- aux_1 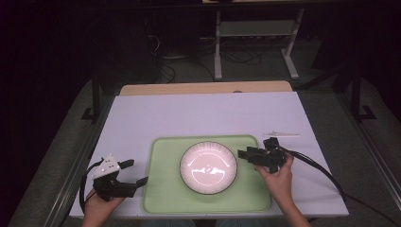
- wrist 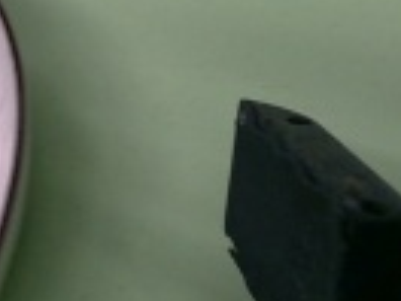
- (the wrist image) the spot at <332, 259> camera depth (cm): 7.9
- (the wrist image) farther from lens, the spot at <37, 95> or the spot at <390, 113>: spot at <37, 95>
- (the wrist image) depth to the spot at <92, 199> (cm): 16.3
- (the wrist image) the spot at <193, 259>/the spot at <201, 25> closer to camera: spot at <193, 259>
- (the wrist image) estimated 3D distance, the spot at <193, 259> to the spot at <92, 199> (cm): 3.0
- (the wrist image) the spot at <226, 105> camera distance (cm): 16.5
